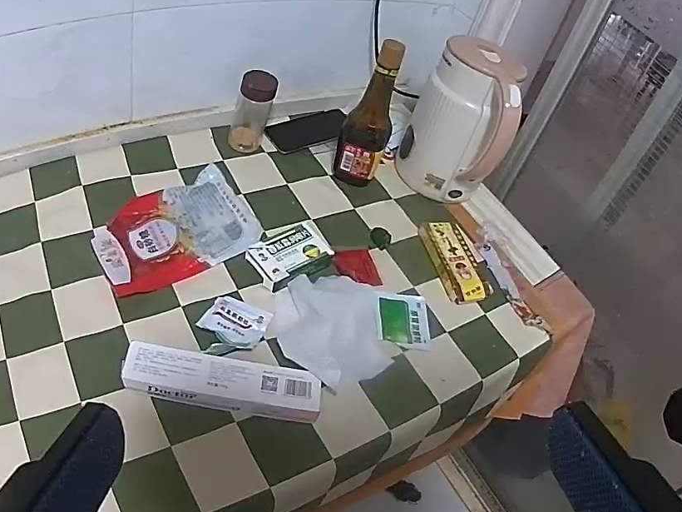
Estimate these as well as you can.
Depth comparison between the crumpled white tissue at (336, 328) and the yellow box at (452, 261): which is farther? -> The yellow box
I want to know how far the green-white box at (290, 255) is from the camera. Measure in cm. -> About 65.3 cm
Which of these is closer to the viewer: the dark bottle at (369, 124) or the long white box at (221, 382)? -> The long white box
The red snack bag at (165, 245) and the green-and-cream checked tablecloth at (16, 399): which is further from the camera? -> The red snack bag
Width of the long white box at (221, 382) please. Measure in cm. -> About 5.5 cm
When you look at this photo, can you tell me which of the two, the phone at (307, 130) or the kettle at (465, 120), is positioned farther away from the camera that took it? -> The phone
